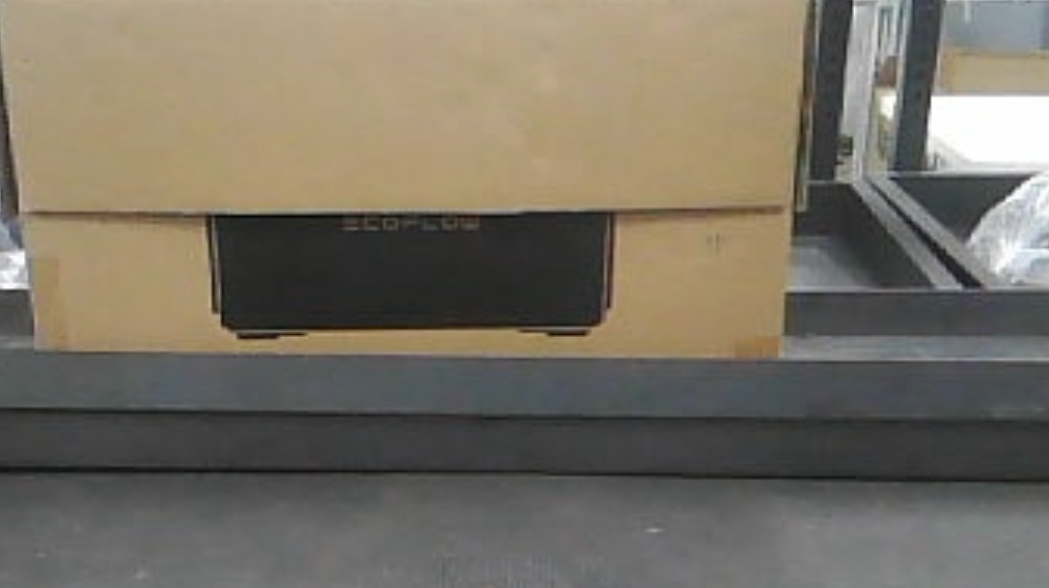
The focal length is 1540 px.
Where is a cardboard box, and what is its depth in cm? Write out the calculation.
Location: (331, 150)
Opposite edges: (14, 152), (798, 152)
Span in pixels = 798 - 14 = 784 px
Physical span ≈ 44.2 cm
Distance from the camera = focal length · physical span / span in pixels = 1540 · 44.2 / 784 = 86.8 cm
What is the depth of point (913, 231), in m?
1.497
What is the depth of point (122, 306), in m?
0.908
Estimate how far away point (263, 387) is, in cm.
89.9
